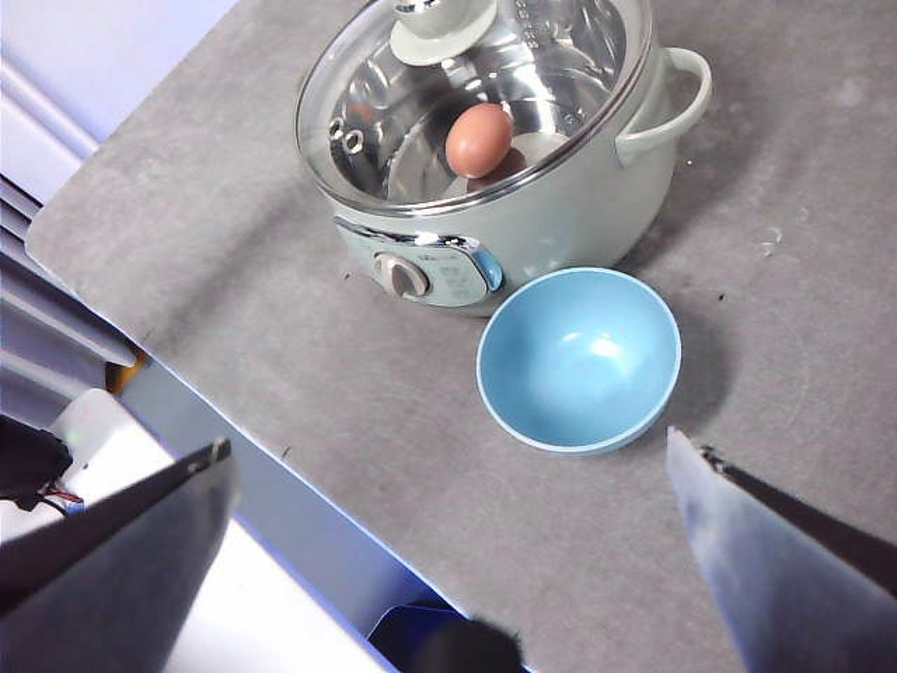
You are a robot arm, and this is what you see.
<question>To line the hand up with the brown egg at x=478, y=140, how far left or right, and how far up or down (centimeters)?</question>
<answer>Right: 1.4 centimetres / up: 3.9 centimetres</answer>
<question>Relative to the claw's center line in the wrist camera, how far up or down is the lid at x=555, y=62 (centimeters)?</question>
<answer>Up: 9.0 centimetres</answer>
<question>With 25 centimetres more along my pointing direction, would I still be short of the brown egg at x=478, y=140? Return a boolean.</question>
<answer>True</answer>
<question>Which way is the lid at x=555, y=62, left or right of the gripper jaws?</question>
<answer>Right</answer>
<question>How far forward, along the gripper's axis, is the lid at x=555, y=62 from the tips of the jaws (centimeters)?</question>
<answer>37.5 centimetres</answer>
